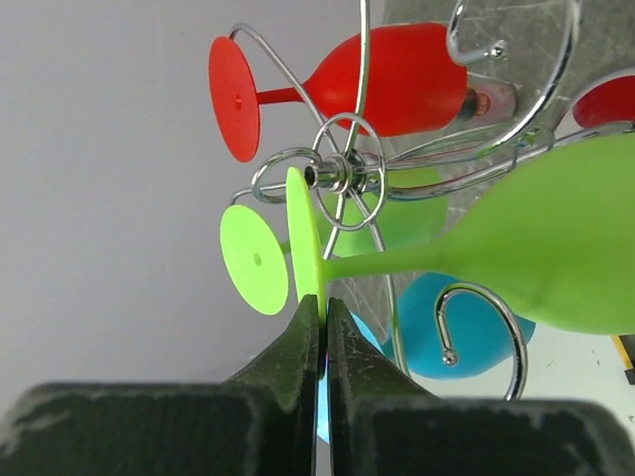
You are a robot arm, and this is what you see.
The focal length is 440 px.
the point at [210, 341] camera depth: 0.744 meters
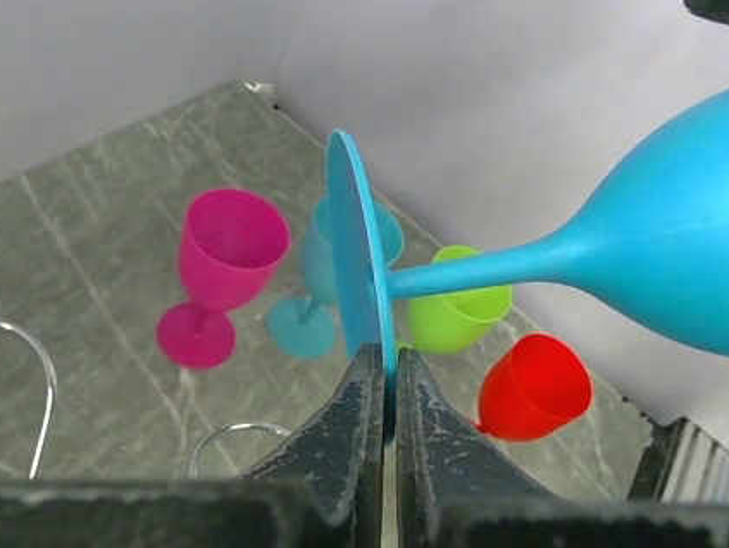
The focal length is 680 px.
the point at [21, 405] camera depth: 0.559 meters
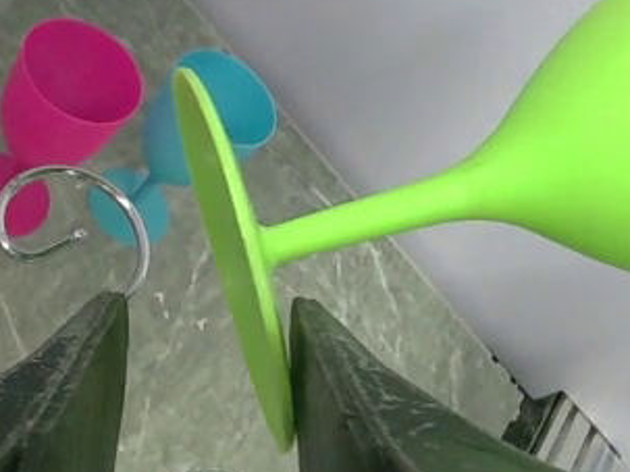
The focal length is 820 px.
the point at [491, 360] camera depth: 0.877 meters
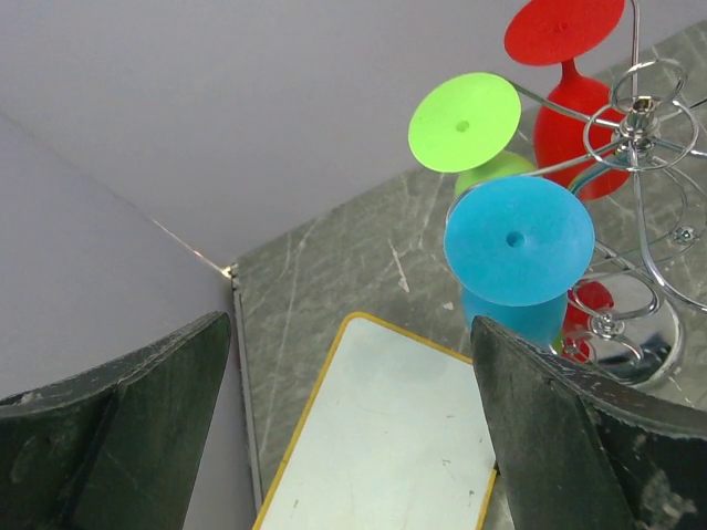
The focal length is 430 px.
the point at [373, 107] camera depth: 0.643 meters
